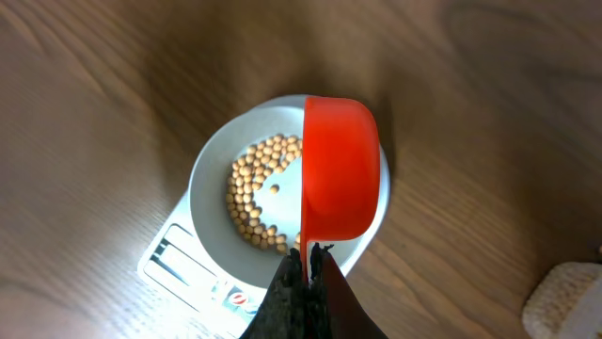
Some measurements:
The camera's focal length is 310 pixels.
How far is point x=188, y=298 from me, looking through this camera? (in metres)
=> Roughly 0.267 m.
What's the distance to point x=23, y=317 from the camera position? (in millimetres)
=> Roughly 284 mm.
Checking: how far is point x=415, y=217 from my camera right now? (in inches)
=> Its depth is about 11.1 in.
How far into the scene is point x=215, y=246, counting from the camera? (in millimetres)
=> About 208 mm.
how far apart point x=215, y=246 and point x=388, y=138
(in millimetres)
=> 178 mm
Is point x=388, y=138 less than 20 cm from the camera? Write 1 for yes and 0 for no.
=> 0
